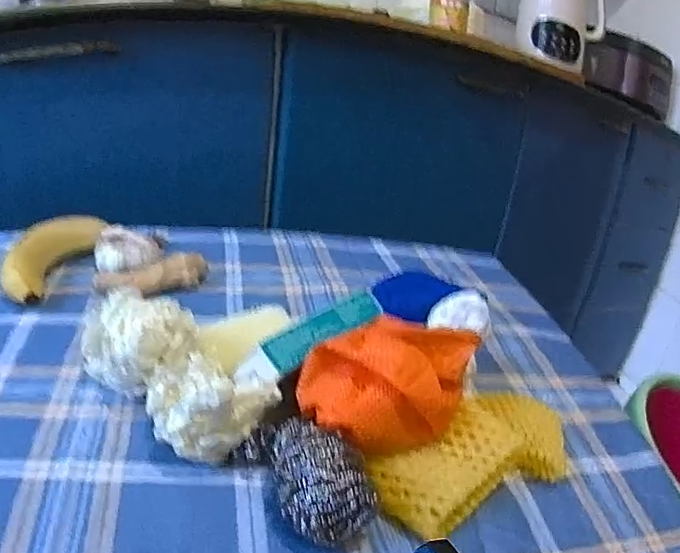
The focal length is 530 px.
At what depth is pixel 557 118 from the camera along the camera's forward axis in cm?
93.4

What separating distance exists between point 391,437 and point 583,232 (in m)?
1.040

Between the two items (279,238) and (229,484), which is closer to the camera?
(229,484)

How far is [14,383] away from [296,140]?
0.538m

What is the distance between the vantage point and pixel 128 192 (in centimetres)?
64.4

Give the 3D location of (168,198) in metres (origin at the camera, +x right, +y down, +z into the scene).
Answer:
(-0.221, -0.109, 0.675)

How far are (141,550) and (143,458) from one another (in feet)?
0.188

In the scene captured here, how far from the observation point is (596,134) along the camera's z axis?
3.298 feet

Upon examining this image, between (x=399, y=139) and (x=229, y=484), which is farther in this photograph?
(x=399, y=139)

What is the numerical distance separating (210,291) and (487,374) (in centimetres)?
22.1

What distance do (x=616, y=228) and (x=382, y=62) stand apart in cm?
77.2

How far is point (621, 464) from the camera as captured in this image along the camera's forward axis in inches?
12.22

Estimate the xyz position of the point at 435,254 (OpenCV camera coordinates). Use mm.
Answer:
(106, -26, 577)

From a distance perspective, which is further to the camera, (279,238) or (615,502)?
(279,238)

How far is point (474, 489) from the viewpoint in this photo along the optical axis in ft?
0.780

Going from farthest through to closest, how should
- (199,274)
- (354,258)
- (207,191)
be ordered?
(207,191), (354,258), (199,274)

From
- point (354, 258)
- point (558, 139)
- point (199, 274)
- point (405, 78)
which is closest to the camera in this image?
point (199, 274)

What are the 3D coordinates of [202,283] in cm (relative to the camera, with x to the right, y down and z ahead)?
(-11.1, 0.5, 41.9)

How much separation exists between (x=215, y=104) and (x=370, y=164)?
0.253 m

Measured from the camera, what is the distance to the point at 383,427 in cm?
24.1

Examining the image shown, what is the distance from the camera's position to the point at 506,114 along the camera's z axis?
873 mm

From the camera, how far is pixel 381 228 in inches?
33.67

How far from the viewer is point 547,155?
0.963m
